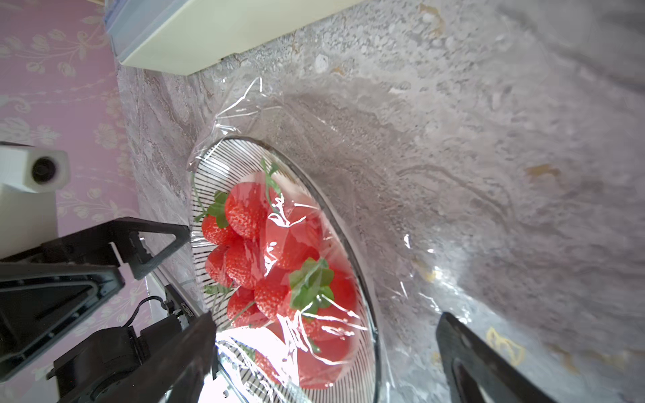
- Say how much deeper pixel (x=176, y=295) sits than pixel (x=429, y=16). (in cm) Leave out the unit.
= 33.2
- Could you tell me how far apart pixel (x=448, y=49) and pixel (x=176, y=295) really are? (in cm) Leave out the unit.
= 52.7
- Pixel (x=429, y=16) is how far from pixel (x=459, y=157)? (in cm) Leave out the unit.
= 5.9
- Range to pixel (x=448, y=49)? (in cm) Leave out the unit.
= 9.7
